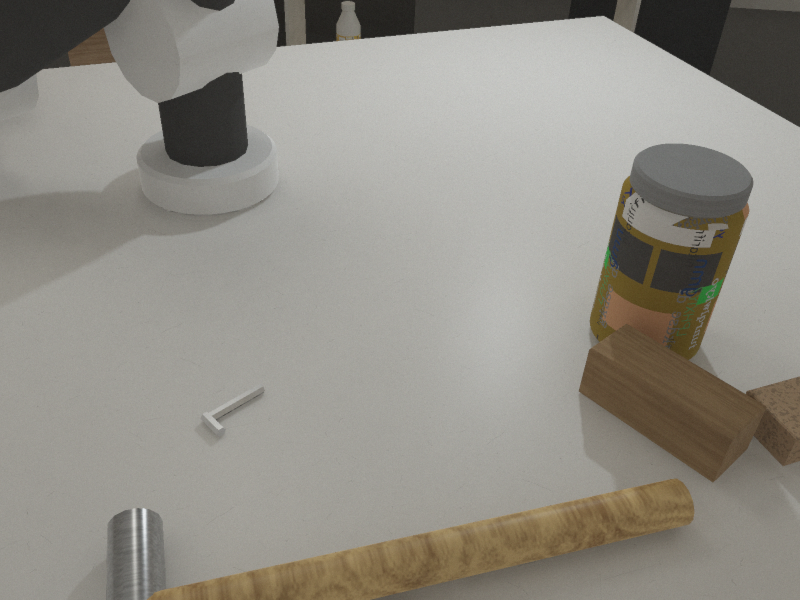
Q1. Tell me the distance between the camera and the block near <671, 401>.
A) 65.9 cm
B) 44.6 cm
C) 30.2 cm
A1. B)

Q2. What's the depth to the surface at <7, 85>?
A) 97.7 cm
B) 59.3 cm
C) 35.9 cm
A2. B)

Q3. I need to know if the jar near <672, 244> is closer than 59 cm to the camera.
A) No
B) Yes
A3. B)

Q4. I'd like to know the distance between the hex key near <229, 407> and the jar near <672, 244>.
A) 28.3 cm
B) 46.3 cm
A4. A)

